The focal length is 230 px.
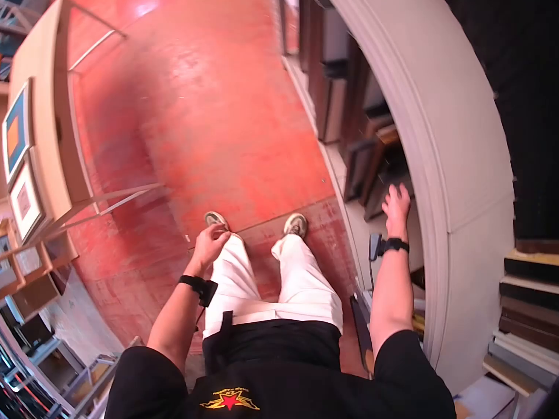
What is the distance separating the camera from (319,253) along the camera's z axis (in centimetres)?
136.2

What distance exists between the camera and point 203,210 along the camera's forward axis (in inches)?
51.05

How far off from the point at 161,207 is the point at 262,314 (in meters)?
1.080

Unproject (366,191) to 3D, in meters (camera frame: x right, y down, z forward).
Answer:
(0.354, -0.070, 0.880)

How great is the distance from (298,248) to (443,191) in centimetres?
74.4

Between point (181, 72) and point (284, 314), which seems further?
point (181, 72)

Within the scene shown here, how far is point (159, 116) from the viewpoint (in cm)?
120.5

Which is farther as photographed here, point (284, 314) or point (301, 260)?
point (301, 260)

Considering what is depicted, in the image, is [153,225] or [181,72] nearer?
[181,72]

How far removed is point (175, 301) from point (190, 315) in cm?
4.2

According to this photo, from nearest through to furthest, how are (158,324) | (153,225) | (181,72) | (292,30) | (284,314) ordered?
(158,324) → (284,314) → (292,30) → (181,72) → (153,225)

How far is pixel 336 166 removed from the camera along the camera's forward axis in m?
1.059

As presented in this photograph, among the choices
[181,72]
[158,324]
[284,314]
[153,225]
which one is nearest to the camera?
[158,324]

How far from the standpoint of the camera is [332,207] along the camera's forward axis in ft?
4.203

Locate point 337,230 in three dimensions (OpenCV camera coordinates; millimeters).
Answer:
(340, 125, 1304)

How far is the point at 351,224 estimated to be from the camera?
1.103 meters

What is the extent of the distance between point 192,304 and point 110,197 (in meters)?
1.376

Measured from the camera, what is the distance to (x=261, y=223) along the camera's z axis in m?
1.312

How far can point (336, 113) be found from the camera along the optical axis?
2.344 feet

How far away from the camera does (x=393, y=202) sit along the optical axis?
0.545 metres

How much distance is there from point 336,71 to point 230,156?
33.38 inches

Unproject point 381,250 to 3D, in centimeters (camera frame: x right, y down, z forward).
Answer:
(25.0, 10.1, 51.4)

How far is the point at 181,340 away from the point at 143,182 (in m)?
1.227
